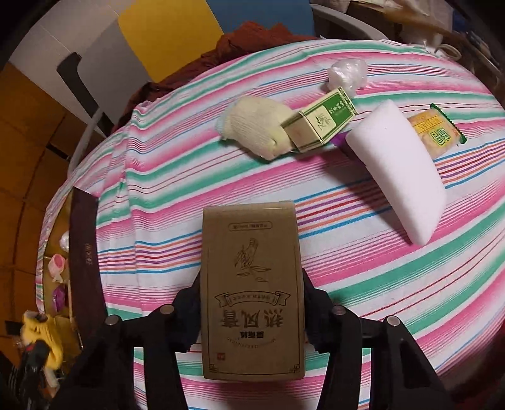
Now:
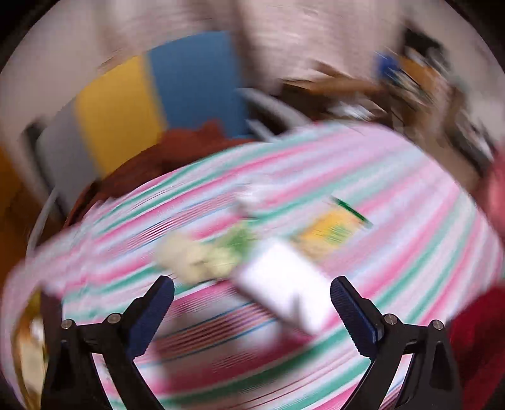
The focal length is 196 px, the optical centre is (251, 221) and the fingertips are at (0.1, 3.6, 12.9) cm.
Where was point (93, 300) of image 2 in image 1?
[135, 189]
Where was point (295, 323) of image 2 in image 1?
[408, 219]
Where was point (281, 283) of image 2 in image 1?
[400, 158]
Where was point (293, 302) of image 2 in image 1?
[412, 187]
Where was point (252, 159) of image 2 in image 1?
[337, 50]
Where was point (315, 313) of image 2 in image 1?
[430, 212]
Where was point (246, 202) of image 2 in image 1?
[336, 81]
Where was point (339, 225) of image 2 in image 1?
[440, 128]
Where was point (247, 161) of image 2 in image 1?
[331, 51]
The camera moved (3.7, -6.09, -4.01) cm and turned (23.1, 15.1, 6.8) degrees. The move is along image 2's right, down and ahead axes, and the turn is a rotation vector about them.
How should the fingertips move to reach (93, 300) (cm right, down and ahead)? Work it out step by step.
Same point in image 1: (135, 189)
Lens distortion: too large to triangulate
Depth ≈ 19.8 cm
Right of the camera ≈ -23.3 cm
Down from the camera ≈ 11.7 cm
Offset = (right, down, depth) - fingertips = (-23.3, 11.7, 19.8) - (0.1, 3.6, 12.9) = (-23.4, 8.1, 6.9) cm
Would the fingertips close on that exact spot? no
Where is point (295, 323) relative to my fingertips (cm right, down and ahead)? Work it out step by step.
Same point in image 1: (408, 219)
Lens distortion: too large to triangulate
Depth ≈ 16.2 cm
Right of the camera ≈ 4.1 cm
Down from the camera ≈ 9.6 cm
Offset = (right, down, depth) - fingertips = (4.1, 9.6, 16.2) - (0.1, 3.6, 12.9) = (4.0, 6.0, 3.3) cm
Would the fingertips close on that exact spot? no
